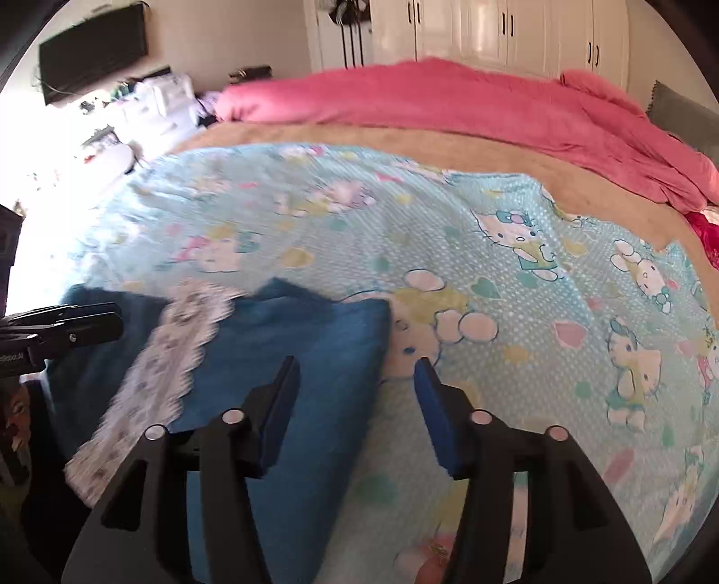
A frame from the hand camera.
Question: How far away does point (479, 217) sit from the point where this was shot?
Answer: 28.6 centimeters

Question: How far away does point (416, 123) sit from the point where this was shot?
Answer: 52.1 centimeters

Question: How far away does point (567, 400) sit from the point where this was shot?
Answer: 14.0 centimeters

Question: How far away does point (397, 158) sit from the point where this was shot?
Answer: 37.8 centimeters

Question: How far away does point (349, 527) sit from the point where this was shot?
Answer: 10.7 centimeters

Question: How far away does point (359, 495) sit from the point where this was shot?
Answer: 12.0 centimeters

